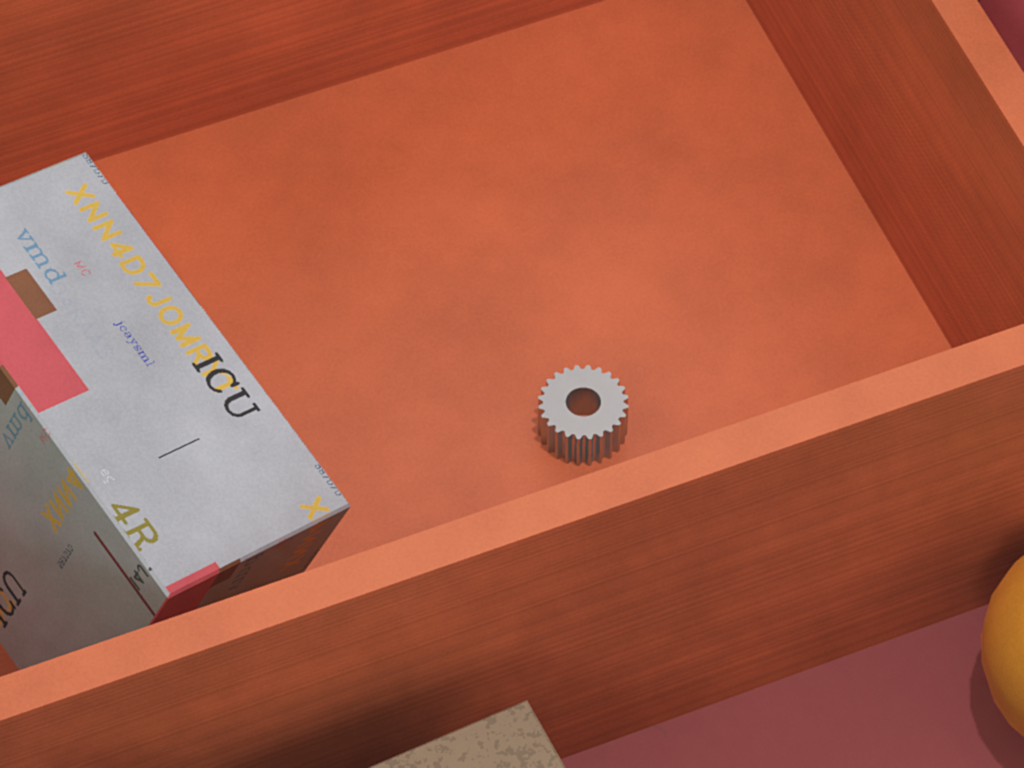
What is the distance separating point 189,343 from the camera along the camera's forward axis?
96.8 cm

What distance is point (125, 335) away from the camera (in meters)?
0.961

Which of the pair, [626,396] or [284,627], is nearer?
[284,627]

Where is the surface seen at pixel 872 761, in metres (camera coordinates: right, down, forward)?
(0.100, 0.105, 1.021)

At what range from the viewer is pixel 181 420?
0.953 metres

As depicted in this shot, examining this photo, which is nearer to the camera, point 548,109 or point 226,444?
point 226,444

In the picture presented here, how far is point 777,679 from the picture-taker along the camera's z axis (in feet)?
3.397

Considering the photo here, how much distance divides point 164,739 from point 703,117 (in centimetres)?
31.7

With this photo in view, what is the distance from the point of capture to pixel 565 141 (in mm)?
1144

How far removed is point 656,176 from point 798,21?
0.213 feet

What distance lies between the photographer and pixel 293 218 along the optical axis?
112.7 centimetres

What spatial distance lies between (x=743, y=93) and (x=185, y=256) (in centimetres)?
18.3

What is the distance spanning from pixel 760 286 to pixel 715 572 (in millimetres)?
161

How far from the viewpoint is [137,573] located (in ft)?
3.045

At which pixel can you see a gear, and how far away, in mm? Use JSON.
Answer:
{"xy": [582, 430], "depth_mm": 1065}

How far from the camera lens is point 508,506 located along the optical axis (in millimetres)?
927

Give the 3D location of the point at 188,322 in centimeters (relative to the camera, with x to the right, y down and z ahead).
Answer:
(-8.5, -1.6, 97.2)

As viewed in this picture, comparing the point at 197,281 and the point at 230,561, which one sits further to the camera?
the point at 197,281
